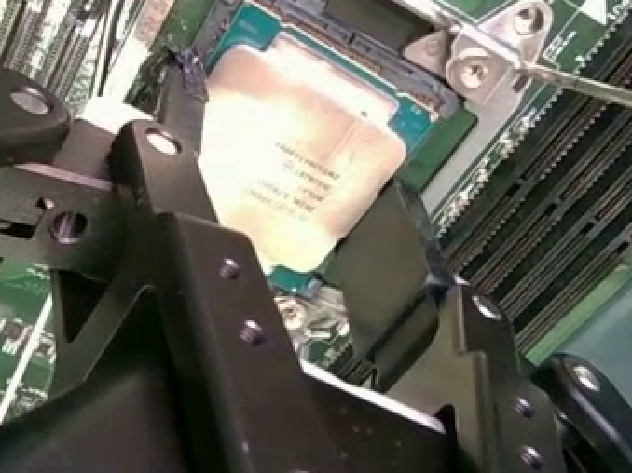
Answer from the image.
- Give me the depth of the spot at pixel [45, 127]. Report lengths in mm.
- 100 mm
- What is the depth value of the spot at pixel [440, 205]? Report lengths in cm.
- 16.7 cm
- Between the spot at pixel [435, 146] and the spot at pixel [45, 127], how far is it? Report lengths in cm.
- 8.5 cm
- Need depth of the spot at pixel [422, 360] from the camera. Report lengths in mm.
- 119 mm
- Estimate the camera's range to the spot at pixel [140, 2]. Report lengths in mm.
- 136 mm
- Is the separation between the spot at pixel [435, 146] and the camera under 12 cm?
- No
